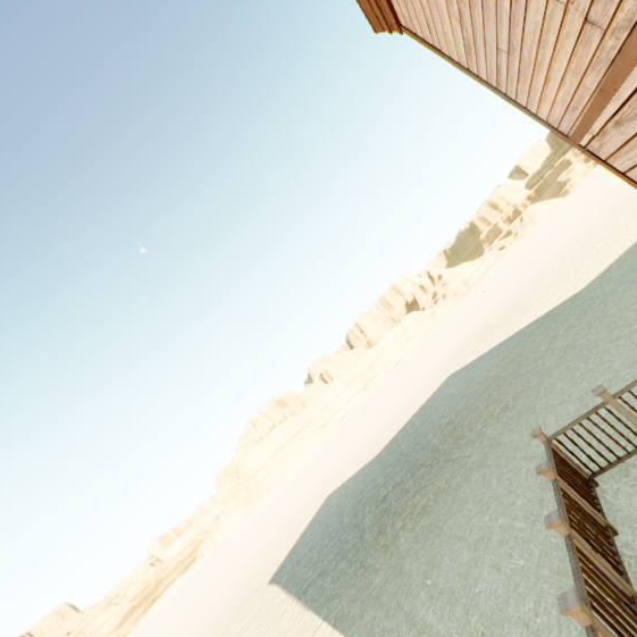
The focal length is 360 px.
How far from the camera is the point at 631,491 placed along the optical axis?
4.85 metres

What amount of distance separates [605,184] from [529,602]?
50128 millimetres

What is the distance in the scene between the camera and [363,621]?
7.34 m

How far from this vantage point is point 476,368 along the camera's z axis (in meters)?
17.9

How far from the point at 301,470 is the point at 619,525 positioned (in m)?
60.4

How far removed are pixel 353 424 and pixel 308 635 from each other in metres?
44.0

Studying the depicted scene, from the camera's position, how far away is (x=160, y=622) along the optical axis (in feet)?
136

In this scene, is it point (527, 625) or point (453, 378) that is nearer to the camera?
point (527, 625)

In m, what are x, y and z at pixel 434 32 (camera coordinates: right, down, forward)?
(1.53, -3.79, 4.85)

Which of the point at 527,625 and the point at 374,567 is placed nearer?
the point at 527,625

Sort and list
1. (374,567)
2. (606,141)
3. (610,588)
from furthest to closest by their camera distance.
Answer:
(374,567), (606,141), (610,588)

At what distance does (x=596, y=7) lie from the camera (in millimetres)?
2540

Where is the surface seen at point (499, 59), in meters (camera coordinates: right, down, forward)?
(2.07, -2.99, 4.25)

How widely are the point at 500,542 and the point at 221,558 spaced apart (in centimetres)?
5062

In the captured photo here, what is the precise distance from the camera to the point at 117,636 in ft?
223

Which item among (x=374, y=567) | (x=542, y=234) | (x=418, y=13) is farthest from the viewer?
(x=542, y=234)

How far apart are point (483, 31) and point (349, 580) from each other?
447 inches

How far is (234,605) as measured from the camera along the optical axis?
17.9 meters

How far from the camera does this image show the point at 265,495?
6668cm

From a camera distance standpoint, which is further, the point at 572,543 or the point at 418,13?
the point at 418,13

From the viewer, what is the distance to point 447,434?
1297 centimetres

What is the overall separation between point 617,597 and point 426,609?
3596 millimetres

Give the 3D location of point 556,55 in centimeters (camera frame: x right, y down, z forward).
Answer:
(216, -240, 337)
